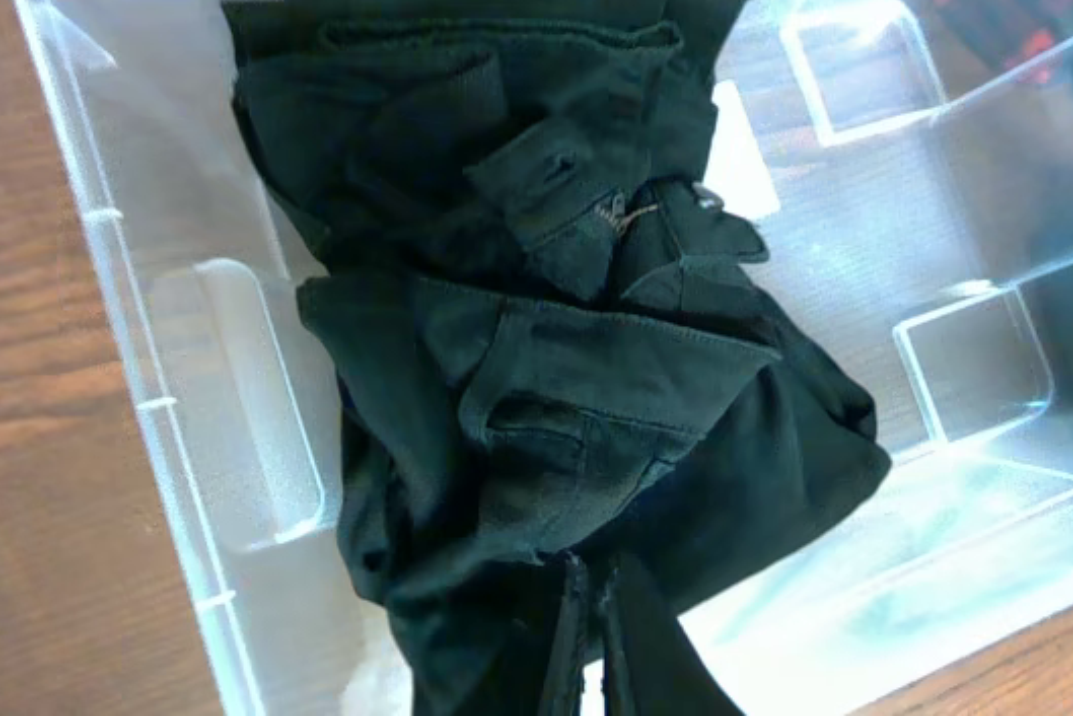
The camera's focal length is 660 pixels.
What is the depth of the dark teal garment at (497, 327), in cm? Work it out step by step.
Actual span ≈ 16.8 cm
Endpoints: (337, 370), (766, 256)
Span in the image = √((766 − 337)² + (370 − 256)²) = 444 px
Distance from the camera = focal length × actual span ÷ span in the image = 660 × 16.8 ÷ 444 = 25.0 cm
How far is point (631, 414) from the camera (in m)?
0.24
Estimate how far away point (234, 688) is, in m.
0.16
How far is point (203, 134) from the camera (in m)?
0.24
